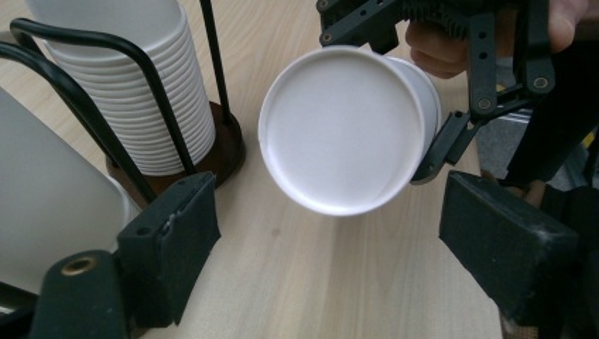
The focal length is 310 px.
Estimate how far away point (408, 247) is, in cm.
21.5
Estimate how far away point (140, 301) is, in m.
0.067
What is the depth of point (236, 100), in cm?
29.8
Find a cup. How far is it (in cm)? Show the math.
Location: (351, 113)
Edges: (268, 91), (418, 165)
Apparent size = √((418 − 268)² + (165 − 91)²) = 167 px
True size ≈ 5.3 cm
Depth = focal length × true size ÷ apparent size = 310 × 5.3 ÷ 167 = 9.8 cm
